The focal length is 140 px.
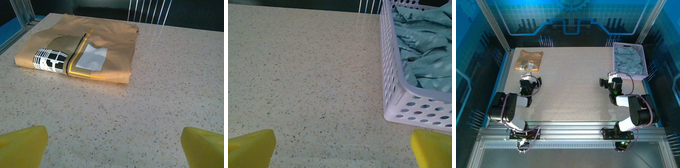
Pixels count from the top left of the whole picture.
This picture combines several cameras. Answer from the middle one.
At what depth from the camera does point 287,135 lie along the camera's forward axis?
0.547 ft

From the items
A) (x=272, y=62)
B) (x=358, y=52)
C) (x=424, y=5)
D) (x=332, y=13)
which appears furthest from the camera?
(x=332, y=13)

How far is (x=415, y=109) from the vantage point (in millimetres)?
148

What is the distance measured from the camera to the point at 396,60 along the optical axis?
14.5cm

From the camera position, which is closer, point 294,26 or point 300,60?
point 300,60

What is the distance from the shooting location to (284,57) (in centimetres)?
25.9

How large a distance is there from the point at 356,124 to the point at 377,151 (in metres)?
0.041

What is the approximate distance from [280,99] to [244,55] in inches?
5.35

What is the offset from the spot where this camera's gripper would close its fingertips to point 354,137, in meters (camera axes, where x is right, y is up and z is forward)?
(0.016, -0.030, 0.077)

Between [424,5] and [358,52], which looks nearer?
[358,52]

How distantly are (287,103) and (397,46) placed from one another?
6.43 inches

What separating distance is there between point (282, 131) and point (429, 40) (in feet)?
0.924

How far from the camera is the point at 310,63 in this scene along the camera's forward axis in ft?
0.827

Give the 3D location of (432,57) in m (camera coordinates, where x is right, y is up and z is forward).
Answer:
(0.149, 0.044, 0.219)

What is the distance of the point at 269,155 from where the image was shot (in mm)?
88

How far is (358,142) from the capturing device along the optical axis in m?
0.167

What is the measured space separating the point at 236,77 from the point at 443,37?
36.5 centimetres

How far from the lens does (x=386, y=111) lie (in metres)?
0.176

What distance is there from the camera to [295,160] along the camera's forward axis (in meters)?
0.150

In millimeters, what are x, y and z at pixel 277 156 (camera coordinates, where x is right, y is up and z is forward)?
(-71, -79, 151)

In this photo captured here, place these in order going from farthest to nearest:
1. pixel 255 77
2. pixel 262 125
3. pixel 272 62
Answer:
pixel 272 62, pixel 255 77, pixel 262 125

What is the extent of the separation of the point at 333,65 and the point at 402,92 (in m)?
0.147

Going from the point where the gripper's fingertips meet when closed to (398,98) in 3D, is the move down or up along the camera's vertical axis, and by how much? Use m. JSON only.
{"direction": "up", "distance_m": 0.021}

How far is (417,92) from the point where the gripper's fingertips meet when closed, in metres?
0.073

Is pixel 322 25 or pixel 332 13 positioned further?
pixel 332 13

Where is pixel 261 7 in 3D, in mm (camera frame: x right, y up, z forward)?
(-230, 227, 395)

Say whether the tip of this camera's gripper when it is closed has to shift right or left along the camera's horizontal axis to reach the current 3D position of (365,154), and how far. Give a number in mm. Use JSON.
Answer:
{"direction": "right", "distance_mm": 27}
